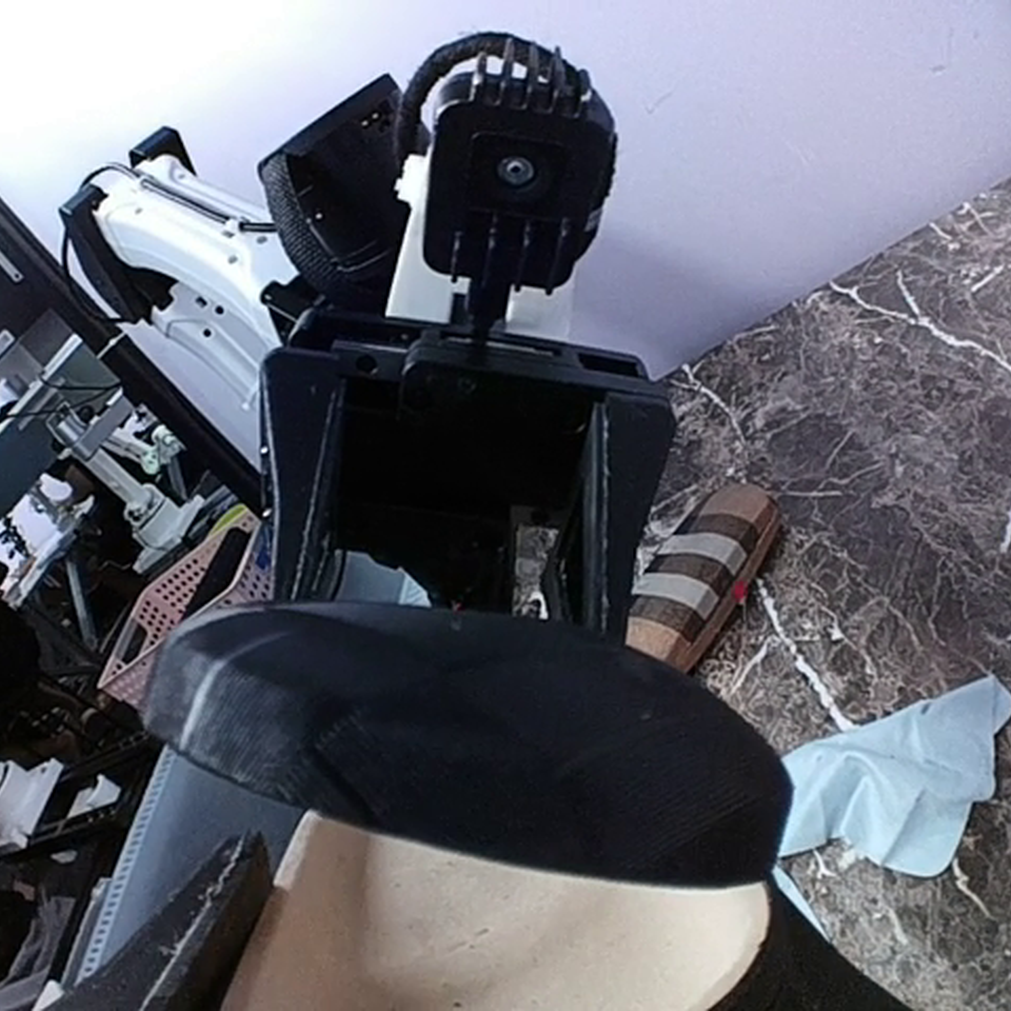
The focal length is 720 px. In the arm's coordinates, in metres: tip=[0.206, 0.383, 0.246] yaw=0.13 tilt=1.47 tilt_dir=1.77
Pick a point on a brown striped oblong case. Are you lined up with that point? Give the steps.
Brown striped oblong case: at (694, 584)
Going straight down, the gripper lands at: (473, 874)
Gap right in the picture ≈ 0.011 m
Gap up in the picture ≈ 0.260 m
Picture right, in the arm's axes = (cos(yaw), sin(yaw)) = (cos(0.13), sin(0.13)) = (0.992, 0.130)
Picture up, in the arm's axes = (-sin(yaw), cos(yaw)) = (-0.130, 0.992)
Move = gap right * picture right + gap up * picture up = 0.011 * (0.992, 0.130) + 0.260 * (-0.130, 0.992) = (-0.023, 0.259) m
Goal = tip + move = (0.206, 0.383) + (-0.023, 0.259) = (0.183, 0.642) m
Distance to move = sqrt((-0.023)^2 + 0.259^2) = 0.260 m
Lined up (within 0.02 m)? 0.260 >= 0.02, so no
